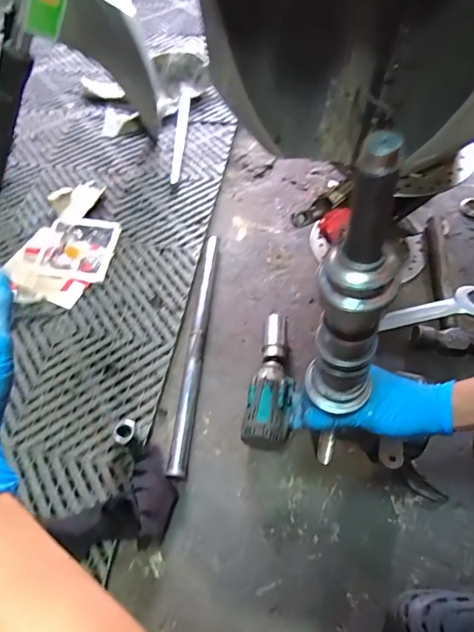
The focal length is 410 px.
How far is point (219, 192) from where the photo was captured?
0.883m

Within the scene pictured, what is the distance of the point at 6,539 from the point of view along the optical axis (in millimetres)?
204

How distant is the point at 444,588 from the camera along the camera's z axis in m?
0.503

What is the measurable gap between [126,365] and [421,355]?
0.479m

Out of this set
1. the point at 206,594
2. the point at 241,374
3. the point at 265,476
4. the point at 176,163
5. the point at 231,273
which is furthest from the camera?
the point at 176,163

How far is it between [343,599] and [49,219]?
830 millimetres

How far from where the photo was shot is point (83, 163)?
0.946 meters

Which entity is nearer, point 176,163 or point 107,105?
point 176,163

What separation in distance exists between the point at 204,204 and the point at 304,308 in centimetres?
31.3

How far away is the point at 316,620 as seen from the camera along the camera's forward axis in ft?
1.581

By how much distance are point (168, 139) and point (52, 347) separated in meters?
0.575

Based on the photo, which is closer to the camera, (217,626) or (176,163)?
(217,626)

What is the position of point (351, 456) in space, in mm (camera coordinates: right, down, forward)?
(163, 201, 585)

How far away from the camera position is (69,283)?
75.3 cm

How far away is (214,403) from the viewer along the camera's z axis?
638 millimetres

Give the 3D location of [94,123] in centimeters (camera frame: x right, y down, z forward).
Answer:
(-35.3, -47.6, 102.5)

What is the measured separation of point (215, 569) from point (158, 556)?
76 millimetres

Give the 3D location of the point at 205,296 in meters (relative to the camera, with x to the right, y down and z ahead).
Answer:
(-0.056, -0.034, 0.730)

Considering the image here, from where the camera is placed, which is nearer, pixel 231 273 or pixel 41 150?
pixel 231 273

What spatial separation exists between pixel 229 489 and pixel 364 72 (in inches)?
22.46

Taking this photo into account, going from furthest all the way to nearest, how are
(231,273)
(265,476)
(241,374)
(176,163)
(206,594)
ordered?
(176,163) → (231,273) → (241,374) → (265,476) → (206,594)

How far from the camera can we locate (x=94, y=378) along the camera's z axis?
654mm

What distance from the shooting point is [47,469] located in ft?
1.892
